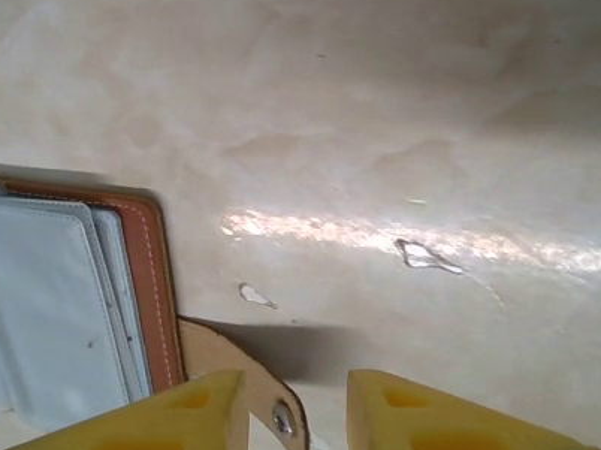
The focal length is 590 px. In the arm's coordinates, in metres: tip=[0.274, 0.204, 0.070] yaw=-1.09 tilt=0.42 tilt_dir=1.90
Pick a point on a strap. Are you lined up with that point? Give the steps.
Strap: at (210, 352)
Spot straight below the gripper: (396, 230)
Gap right in the image ≈ -0.055 m
Gap up in the image ≈ -0.053 m
Image right, in the arm's axes = (cos(yaw), sin(yaw)) = (cos(-1.09), sin(-1.09)) = (0.462, -0.887)
Image up, in the arm's axes = (-sin(yaw), cos(yaw)) = (0.887, 0.462)
Move = gap right * image right + gap up * image up = -0.055 * (0.462, -0.887) + (-0.053) * (0.887, 0.462) = (-0.072, 0.024) m
New position = tip + move = (0.274, 0.204) + (-0.072, 0.024) = (0.202, 0.228) m
Length of the move = sqrt((-0.072)^2 + 0.024^2) = 0.076 m
Lined up (within 0.02 m)? 0.076 >= 0.02, so no
